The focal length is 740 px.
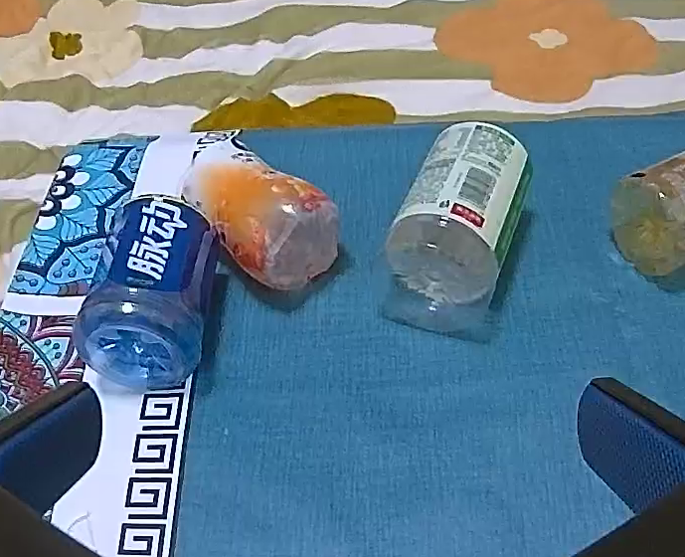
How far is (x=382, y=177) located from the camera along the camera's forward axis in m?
0.48

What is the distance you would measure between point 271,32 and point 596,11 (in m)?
0.46

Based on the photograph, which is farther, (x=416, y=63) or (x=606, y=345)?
(x=416, y=63)

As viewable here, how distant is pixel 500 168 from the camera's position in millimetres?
391

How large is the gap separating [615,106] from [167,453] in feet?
2.21

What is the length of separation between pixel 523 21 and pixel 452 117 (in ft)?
0.79

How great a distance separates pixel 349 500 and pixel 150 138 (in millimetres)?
317

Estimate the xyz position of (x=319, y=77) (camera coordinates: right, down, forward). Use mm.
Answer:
(-28, -249, 896)

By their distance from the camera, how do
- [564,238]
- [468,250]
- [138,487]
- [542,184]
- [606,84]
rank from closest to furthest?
[138,487]
[468,250]
[564,238]
[542,184]
[606,84]

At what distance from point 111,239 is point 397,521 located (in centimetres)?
20.1

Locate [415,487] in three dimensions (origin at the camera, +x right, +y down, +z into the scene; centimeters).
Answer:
(3.3, 9.7, 33.3)

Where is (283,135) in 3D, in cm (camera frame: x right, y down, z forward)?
(-4.2, -10.1, 51.8)

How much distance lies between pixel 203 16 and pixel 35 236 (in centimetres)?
67.2

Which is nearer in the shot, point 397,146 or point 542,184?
point 542,184

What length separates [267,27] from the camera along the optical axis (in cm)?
98.7

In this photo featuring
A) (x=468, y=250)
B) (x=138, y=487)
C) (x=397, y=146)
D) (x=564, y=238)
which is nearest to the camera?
(x=138, y=487)

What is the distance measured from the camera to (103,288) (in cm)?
34.6

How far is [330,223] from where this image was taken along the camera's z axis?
0.40 metres

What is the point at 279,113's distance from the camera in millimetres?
857

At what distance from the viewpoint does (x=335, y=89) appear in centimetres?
87.8

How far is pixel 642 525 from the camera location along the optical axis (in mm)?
75

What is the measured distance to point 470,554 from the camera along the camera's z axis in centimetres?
30.9

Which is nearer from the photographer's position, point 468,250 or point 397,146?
point 468,250
